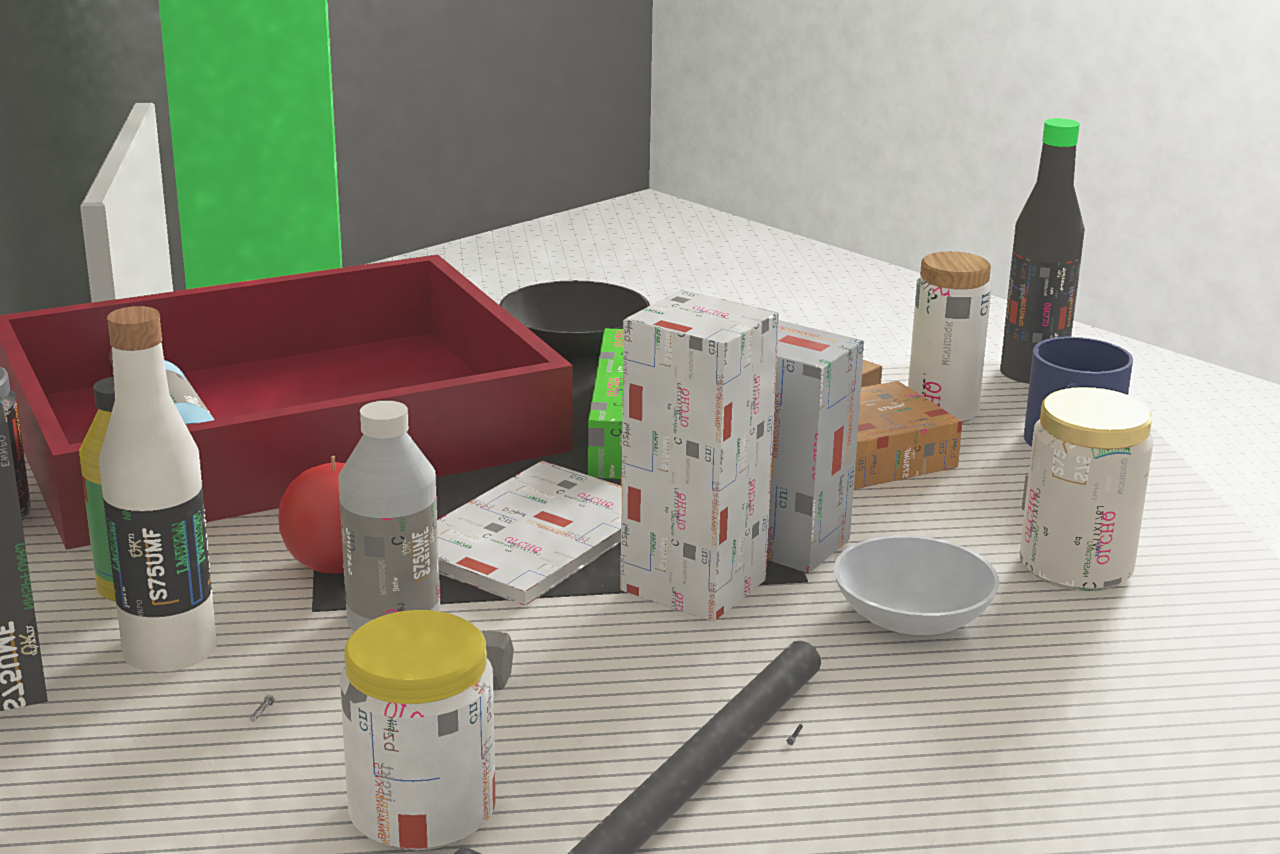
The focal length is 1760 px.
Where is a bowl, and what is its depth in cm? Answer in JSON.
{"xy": [573, 312], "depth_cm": 168.6}
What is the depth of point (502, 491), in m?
1.336
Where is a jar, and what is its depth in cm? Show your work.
Location: (418, 729)
Endpoints: (343, 732), (493, 727)
Apparent size = √((493 − 343)² + (732 − 727)²) = 150 px
Physical size ≈ 8.0 cm
Distance = focal length × physical size ÷ apparent size = 1760 × 8.0 ÷ 150 = 93.9 cm
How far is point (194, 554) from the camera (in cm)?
110.5
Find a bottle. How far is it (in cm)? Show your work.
Location: (388, 520)
Endpoints: (341, 517), (436, 512)
Apparent size = √((436 − 341)² + (517 − 512)²) = 95 px
Physical size ≈ 6.1 cm
Distance = focal length × physical size ÷ apparent size = 1760 × 6.1 ÷ 95 = 113.0 cm
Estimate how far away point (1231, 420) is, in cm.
363.0
